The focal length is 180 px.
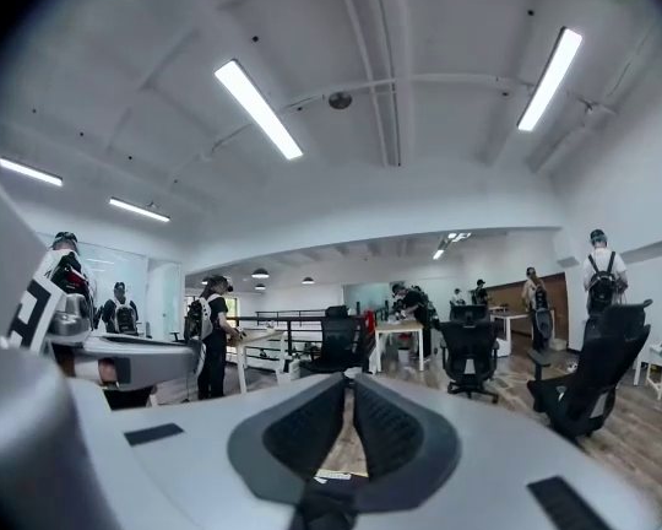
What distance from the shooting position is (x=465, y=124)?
190.5cm

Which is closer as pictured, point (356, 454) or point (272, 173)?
point (356, 454)

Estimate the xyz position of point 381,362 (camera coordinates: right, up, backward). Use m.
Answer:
(0.944, -1.852, -3.154)

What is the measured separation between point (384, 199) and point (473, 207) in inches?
54.99

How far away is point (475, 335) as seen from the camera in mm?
1245

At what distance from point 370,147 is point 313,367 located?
3.319 m

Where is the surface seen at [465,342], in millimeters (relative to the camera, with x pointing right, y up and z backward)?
(1190, -682, -1316)

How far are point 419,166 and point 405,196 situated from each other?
663mm

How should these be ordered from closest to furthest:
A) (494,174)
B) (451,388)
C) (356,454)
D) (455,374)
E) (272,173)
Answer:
(356,454)
(455,374)
(451,388)
(494,174)
(272,173)

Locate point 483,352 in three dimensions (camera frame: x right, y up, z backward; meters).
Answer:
(1.363, -0.772, -1.233)

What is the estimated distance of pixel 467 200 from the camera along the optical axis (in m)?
2.354

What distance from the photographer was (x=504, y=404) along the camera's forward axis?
110.9cm

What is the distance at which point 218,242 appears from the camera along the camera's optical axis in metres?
3.948

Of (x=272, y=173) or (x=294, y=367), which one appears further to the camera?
(x=272, y=173)

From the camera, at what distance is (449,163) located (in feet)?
8.419

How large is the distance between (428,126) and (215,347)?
12.987ft

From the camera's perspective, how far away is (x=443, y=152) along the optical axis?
8.264 feet

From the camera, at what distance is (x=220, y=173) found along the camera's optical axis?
10.507 ft

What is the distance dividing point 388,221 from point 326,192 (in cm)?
122.4

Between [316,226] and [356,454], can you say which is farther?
[316,226]

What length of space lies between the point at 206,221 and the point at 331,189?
3302 mm

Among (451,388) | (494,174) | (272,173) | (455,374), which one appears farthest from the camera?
(272,173)

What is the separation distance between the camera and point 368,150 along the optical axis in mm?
2794
